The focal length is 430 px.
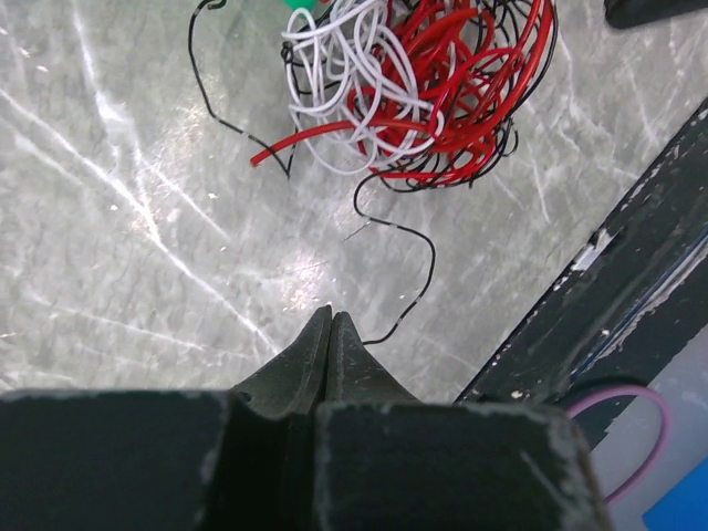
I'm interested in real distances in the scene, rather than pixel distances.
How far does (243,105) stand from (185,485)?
0.208m

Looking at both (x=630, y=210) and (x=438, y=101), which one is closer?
(x=438, y=101)

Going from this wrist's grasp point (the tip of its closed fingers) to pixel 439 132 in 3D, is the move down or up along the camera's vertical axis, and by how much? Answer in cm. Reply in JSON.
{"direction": "up", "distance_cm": 7.0}

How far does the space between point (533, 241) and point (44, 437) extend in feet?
0.872

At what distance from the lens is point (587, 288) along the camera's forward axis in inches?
10.93

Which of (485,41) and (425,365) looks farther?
(425,365)

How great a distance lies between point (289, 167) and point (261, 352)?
0.114 m

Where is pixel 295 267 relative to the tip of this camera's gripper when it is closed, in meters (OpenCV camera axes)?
(-0.026, -0.018, 0.098)

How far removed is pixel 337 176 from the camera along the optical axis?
23.0cm

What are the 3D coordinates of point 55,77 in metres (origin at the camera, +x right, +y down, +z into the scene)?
(-0.135, -0.087, 0.195)

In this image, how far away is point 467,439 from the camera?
3.2 cm

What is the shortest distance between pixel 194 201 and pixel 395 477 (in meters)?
0.219

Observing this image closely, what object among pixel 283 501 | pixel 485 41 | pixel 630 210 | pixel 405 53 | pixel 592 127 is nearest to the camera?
pixel 283 501

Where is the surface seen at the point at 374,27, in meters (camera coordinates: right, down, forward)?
(0.008, -0.087, 0.156)

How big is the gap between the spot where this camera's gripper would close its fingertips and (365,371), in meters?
0.059

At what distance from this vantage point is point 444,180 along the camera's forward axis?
19.6cm

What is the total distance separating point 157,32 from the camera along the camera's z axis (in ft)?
0.636

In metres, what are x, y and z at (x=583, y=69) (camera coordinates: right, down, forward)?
(0.121, -0.104, 0.225)

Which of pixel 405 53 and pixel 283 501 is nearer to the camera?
pixel 283 501

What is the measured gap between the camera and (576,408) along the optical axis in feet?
0.977

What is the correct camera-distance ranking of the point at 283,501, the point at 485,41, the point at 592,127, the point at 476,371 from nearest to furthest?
1. the point at 283,501
2. the point at 485,41
3. the point at 592,127
4. the point at 476,371

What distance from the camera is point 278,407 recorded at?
0.229ft

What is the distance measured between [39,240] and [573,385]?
344 millimetres

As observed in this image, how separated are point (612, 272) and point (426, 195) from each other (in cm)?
13.7

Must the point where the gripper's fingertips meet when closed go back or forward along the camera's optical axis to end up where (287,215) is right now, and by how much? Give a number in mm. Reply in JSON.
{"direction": "forward", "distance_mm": 85}

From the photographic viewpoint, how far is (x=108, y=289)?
237mm

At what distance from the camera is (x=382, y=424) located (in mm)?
33
